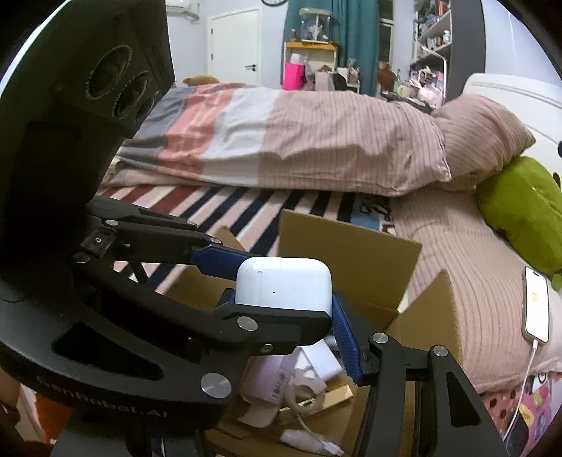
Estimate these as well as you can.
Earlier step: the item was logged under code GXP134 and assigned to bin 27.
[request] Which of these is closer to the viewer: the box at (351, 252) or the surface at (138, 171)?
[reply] Closer: the box at (351, 252)
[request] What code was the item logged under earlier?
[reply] The item was logged under code GXP134.
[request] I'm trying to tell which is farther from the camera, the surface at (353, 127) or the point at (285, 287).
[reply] Farther: the surface at (353, 127)
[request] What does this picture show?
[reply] It shows a black gripper holding a small white case over an open cardboard box on a bed.
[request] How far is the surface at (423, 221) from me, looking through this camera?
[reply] The camera is 37.3 centimeters from the surface at (423, 221).
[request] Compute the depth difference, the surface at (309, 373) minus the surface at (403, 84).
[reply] Looks like -80.7 centimeters.
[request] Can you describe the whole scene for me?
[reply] A black gripper holds a small white rounded case above an open cardboard box that has various small items inside. The box sits on a bed with striped and dotted bedding, with a green pillow and a phone on a cable to the right. Behind the bed are a white door, a teal curtain and some shelves.
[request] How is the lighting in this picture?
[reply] Bright and fairly even.
